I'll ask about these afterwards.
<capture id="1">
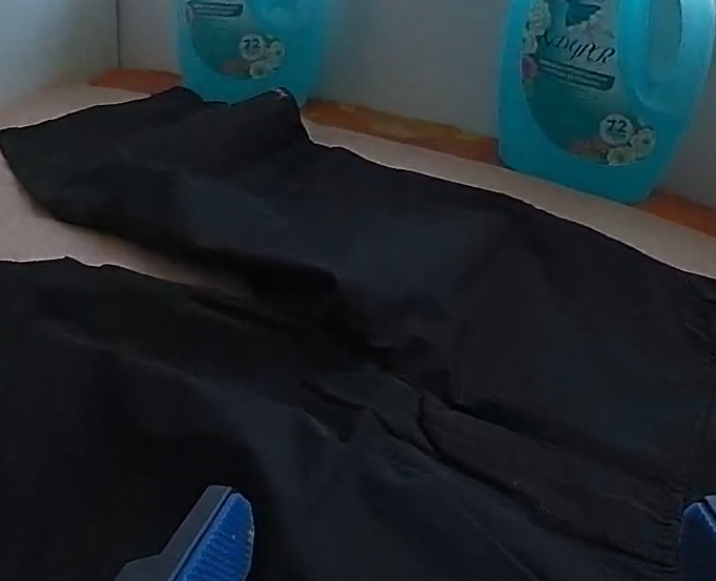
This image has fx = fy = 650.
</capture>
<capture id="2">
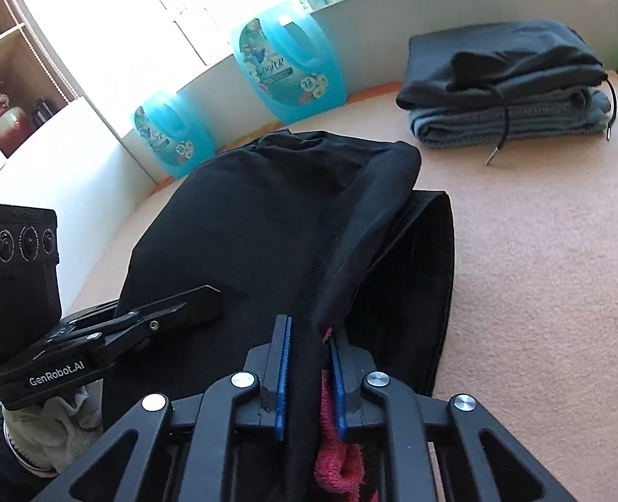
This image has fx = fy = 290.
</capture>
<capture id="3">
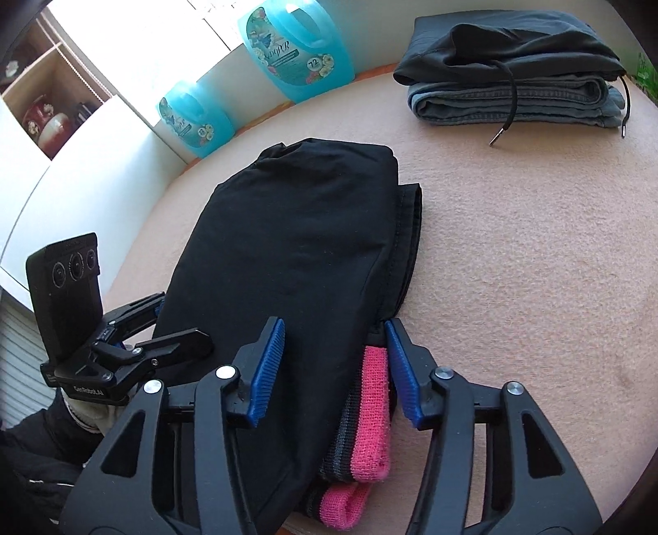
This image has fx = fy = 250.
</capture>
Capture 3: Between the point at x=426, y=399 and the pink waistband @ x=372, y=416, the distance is 3.6 centimetres.
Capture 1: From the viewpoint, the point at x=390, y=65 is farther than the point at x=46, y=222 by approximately 20.3 centimetres.
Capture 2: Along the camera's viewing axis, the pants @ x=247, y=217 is 16.4 centimetres out.
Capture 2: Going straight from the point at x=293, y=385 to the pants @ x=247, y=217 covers 10.4 centimetres.
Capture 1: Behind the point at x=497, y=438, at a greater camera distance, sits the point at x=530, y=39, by 21.9 centimetres.
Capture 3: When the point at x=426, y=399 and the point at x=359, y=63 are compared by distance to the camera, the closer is the point at x=426, y=399.
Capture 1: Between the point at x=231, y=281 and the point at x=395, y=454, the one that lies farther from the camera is the point at x=231, y=281.
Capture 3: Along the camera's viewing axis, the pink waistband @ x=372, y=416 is 9.2 centimetres out.
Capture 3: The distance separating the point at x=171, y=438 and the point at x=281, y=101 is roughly 62.8 centimetres.
